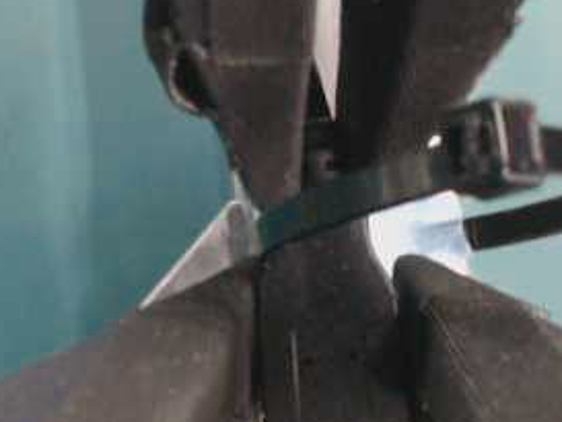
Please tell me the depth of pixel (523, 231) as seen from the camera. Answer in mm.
Depth: 159 millimeters.
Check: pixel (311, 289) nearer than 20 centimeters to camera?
yes
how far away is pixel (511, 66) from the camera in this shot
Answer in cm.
It's roughly 21.7 centimeters from the lens.
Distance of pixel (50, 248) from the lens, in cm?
Roughly 20.1 centimeters.
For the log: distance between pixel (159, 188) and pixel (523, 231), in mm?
Around 67 millimeters.
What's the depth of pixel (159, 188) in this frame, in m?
Roughly 0.205 meters from the viewpoint.
